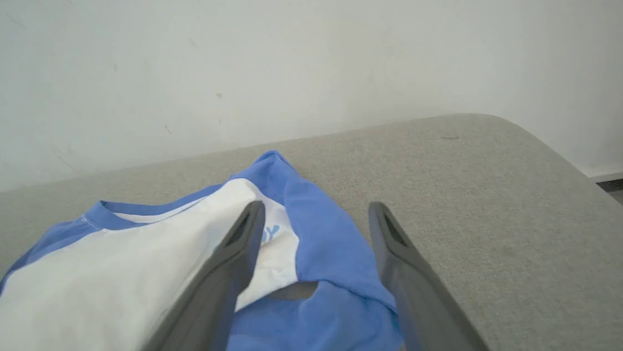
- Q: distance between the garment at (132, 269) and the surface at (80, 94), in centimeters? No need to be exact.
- distance from the garment at (132, 269) to the surface at (80, 94) is roughly 47 cm
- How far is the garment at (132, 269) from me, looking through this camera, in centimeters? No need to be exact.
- The depth of the garment at (132, 269) is 18 cm.
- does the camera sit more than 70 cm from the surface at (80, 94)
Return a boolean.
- false
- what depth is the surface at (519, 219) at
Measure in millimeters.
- The surface at (519, 219) appears at a camera distance of 219 mm.
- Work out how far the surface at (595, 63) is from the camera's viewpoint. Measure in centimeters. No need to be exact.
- The surface at (595, 63) is at a depth of 45 cm.
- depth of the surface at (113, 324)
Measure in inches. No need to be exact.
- The distance from the camera to the surface at (113, 324) is 6 in.
